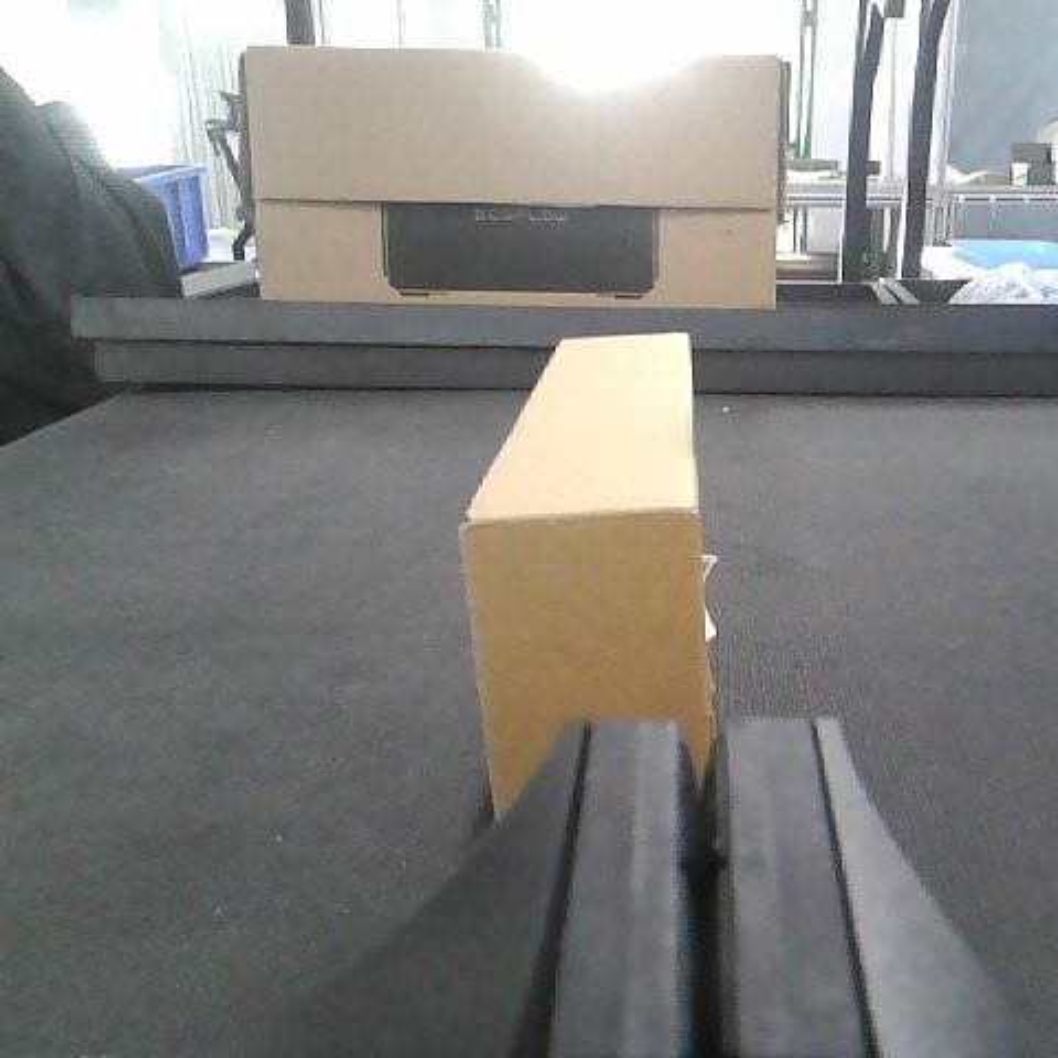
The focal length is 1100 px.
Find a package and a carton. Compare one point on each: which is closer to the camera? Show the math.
Package: at (591, 596), depth ≈ 28.6 cm
Carton: at (519, 212), depth ≈ 97.5 cm
Compare the depths: 28.6 < 97.5
Closer to the camera: package
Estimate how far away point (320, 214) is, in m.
0.979
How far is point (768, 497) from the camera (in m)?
0.722
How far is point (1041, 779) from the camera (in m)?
0.414
